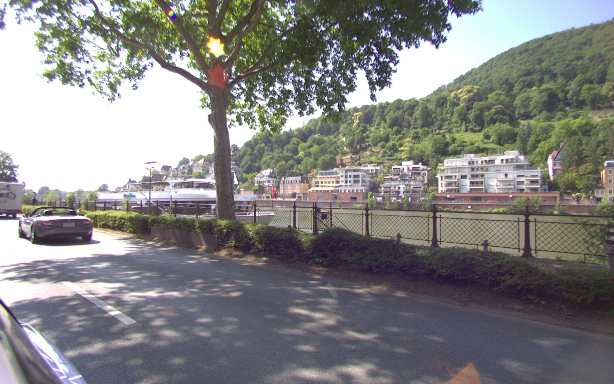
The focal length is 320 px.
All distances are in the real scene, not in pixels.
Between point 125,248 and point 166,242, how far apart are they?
1.42 metres

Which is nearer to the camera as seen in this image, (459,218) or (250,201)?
(459,218)

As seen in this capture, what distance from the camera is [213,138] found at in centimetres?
1253

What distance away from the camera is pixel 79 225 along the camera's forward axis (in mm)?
10524

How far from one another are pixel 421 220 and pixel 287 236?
459cm

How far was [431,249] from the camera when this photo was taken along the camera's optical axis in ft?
30.6

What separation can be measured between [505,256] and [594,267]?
1.72m

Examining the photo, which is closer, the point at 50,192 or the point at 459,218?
the point at 459,218

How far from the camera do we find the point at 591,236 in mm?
7216

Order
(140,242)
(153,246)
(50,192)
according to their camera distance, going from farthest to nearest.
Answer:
1. (50,192)
2. (140,242)
3. (153,246)

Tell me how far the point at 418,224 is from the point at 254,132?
48.9ft

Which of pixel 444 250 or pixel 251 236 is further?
pixel 444 250

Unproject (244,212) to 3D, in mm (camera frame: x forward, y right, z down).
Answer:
(15299, -2751, 1022)

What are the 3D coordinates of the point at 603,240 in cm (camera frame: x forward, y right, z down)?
(815, 771, 122)

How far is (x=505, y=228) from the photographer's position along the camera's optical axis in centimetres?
836

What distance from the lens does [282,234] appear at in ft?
25.2

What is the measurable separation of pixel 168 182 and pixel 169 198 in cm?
568

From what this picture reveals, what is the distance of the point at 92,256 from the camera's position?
8497mm

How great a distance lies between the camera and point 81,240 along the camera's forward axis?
10.7 m

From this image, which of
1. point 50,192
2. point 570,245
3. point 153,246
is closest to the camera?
point 570,245

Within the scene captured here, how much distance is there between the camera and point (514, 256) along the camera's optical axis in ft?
27.0

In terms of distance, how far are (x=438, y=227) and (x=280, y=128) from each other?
15.1m

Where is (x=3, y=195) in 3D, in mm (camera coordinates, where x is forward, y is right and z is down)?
(23042, -21581, 312)
